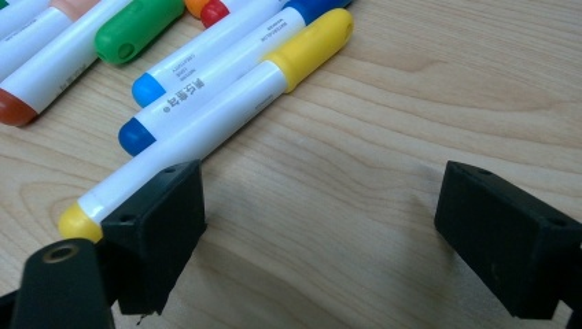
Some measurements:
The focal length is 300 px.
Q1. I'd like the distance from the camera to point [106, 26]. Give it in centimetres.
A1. 12.6 centimetres

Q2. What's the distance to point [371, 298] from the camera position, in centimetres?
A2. 9.1 centimetres

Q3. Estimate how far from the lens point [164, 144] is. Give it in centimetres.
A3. 10.1 centimetres

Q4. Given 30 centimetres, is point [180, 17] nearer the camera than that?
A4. yes

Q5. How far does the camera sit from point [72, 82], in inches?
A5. 5.2 inches

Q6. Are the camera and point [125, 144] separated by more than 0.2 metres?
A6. no

